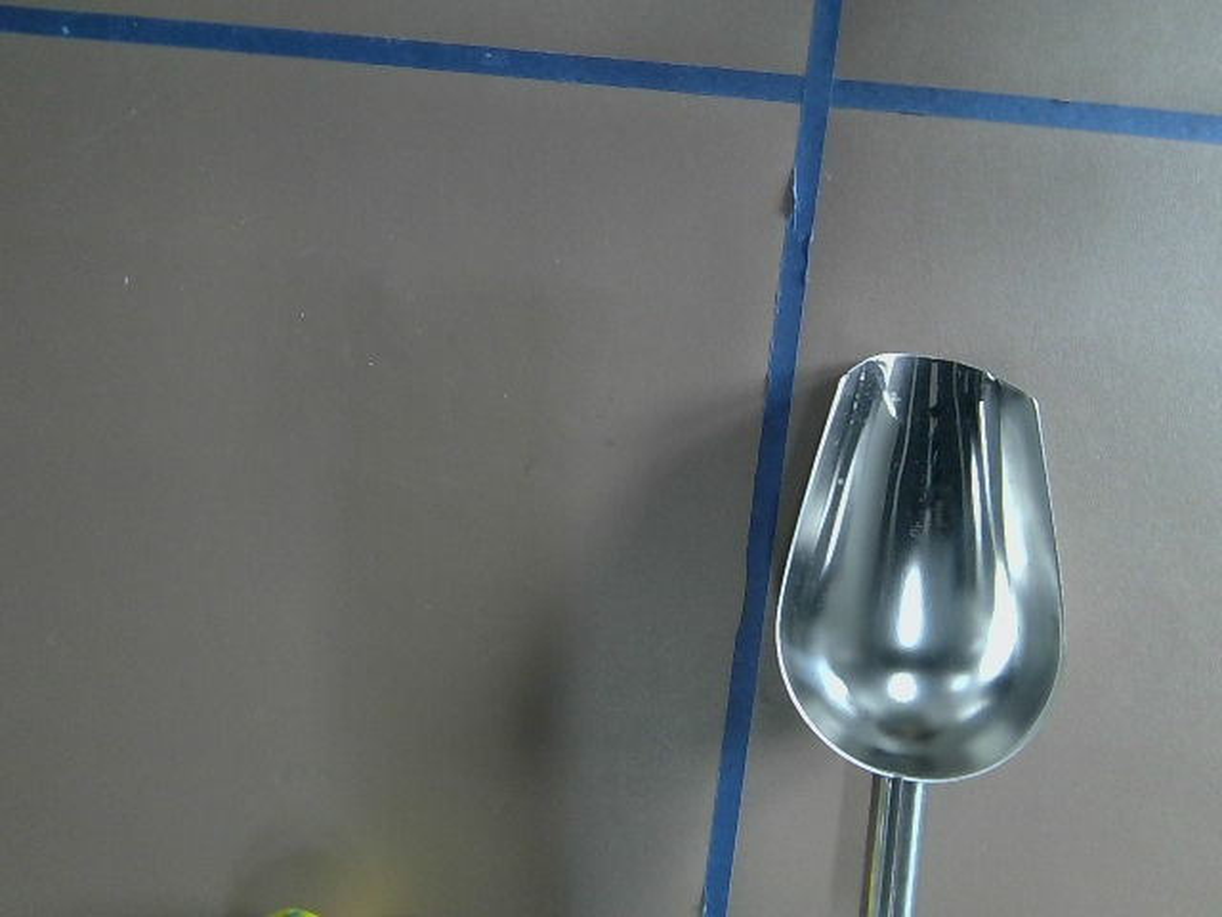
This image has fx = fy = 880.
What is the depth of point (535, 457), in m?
0.341
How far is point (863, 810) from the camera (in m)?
0.346
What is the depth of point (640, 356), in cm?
33.5
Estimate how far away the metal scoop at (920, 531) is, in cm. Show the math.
Physical size ≈ 16.0 cm
Edges: (920, 358), (920, 814)
Size in the image = 814 - 358 = 456 px
Distance = focal length · physical size / size in the image = 880 · 16.0 / 456 = 30.9 cm
